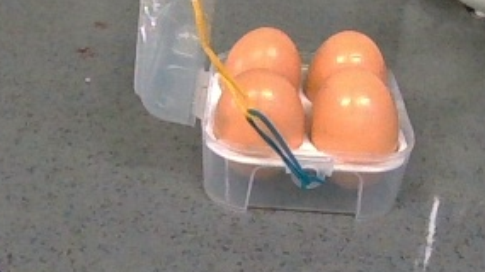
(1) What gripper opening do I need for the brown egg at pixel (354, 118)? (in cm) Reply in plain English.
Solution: The brown egg at pixel (354, 118) is roughly 3.8 cm across.
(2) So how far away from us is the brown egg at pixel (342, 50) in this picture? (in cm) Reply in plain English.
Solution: The distance between the lens and the brown egg at pixel (342, 50) is 34.3 cm.
